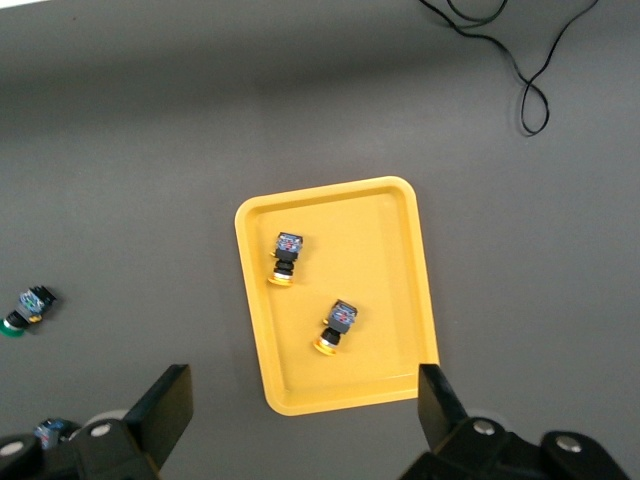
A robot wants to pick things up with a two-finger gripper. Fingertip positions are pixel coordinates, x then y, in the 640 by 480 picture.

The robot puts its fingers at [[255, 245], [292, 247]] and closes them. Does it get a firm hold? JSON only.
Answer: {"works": false, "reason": "finger_hits_object"}

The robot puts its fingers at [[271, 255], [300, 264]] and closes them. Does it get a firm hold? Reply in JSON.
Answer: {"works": true}

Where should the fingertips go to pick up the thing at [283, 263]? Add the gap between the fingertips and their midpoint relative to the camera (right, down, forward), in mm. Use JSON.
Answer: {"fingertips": [[269, 253], [303, 263]], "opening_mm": 53, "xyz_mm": [-55, 26, 592]}

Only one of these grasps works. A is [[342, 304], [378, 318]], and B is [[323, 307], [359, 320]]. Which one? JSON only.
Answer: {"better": "B", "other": "finger_hits_object"}

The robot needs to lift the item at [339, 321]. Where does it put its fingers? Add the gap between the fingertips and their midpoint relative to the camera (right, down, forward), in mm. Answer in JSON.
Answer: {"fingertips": [[319, 318], [351, 333]], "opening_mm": 55, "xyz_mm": [20, 130, 600]}

